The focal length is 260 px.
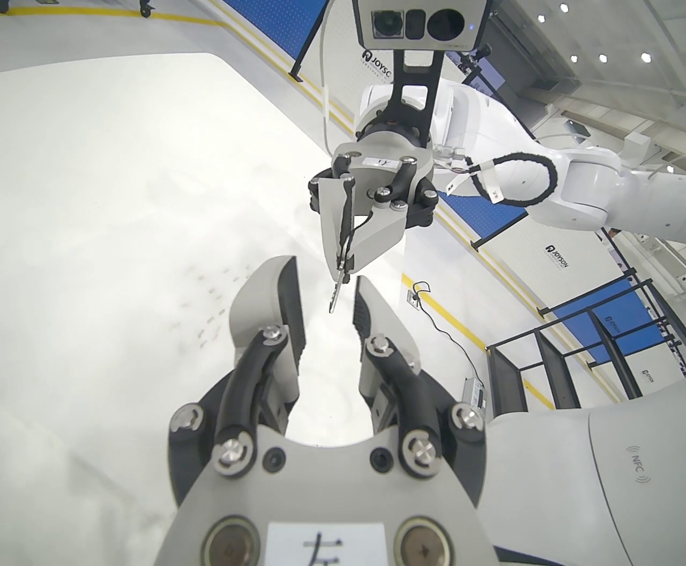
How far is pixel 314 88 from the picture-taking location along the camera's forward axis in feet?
9.07

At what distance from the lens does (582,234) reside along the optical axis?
118.64 inches

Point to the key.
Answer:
(336,293)

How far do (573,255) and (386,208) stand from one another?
4387 mm

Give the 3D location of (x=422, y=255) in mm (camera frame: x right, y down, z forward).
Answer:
(815, -254, 2355)

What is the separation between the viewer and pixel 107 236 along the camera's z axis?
225 mm

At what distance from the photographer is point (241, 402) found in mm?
69

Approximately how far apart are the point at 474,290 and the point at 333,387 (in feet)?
9.23

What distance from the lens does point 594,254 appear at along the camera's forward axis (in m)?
3.12

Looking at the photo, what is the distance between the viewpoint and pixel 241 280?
0.29 m

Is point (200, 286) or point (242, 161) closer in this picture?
point (200, 286)

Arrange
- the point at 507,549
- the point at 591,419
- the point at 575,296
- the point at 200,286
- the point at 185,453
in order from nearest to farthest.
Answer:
the point at 185,453, the point at 200,286, the point at 507,549, the point at 591,419, the point at 575,296

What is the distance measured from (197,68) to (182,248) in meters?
0.41

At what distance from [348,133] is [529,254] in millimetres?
2860

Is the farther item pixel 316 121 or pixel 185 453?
pixel 316 121

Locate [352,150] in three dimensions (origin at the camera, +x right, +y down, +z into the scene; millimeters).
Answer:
(14, -98, 188)

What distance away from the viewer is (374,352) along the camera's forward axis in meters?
0.09

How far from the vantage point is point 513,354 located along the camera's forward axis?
240.6cm
